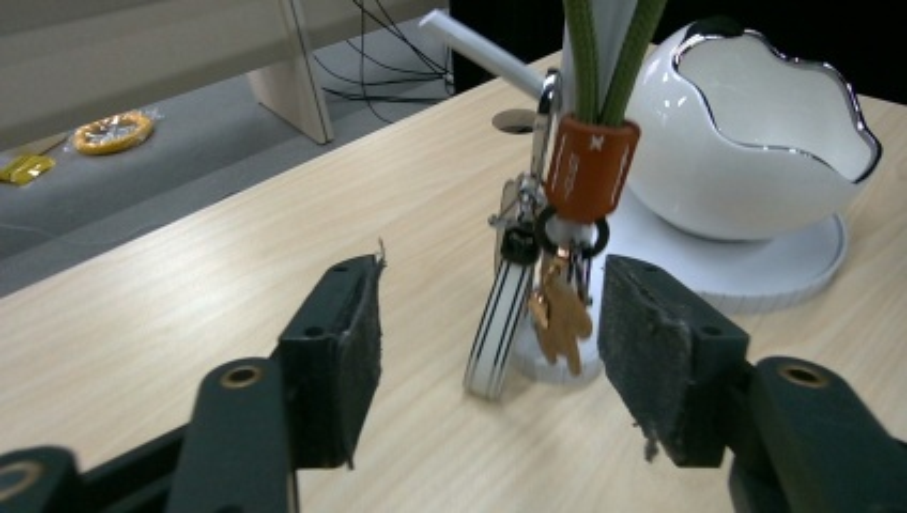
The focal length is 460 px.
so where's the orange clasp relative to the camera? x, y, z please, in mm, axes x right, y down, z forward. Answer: [41, -29, 144]
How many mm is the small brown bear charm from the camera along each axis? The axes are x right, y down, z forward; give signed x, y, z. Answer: [43, 27, 187]
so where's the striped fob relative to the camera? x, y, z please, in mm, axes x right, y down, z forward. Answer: [19, 31, 204]
